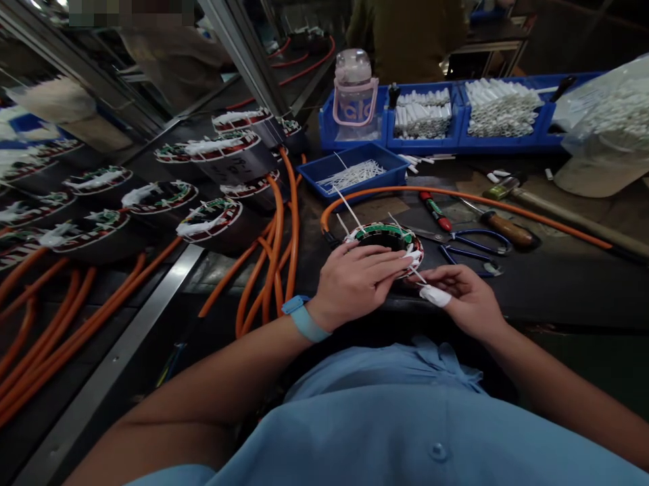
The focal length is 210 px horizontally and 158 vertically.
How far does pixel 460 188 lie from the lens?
0.396 m

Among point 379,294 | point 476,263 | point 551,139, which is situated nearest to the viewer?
point 379,294

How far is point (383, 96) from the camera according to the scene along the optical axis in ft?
1.497

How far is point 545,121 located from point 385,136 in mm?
320

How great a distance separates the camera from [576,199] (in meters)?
0.313

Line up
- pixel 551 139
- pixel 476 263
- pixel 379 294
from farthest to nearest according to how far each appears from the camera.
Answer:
pixel 551 139
pixel 476 263
pixel 379 294

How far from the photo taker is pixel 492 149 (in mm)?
399

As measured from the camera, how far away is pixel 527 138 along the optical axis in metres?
0.360

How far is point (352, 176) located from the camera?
47.5 cm

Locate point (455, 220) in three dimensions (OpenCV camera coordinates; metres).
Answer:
(0.248, -0.056, 0.360)

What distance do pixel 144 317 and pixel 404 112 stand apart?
0.736 metres

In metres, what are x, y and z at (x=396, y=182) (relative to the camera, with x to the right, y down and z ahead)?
(0.149, -0.168, 0.418)

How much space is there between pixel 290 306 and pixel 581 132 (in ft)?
1.868

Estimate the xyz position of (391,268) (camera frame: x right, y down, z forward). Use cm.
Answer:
(7.5, 3.8, 22.5)

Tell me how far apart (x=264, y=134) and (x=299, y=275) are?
368mm

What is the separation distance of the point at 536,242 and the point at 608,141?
233 mm

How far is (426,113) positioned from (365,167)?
213 mm

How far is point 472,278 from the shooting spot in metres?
0.206

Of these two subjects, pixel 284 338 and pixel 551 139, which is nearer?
pixel 284 338

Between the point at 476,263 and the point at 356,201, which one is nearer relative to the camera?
the point at 476,263

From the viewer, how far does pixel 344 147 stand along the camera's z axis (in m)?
0.497

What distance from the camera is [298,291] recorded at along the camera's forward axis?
0.356 m
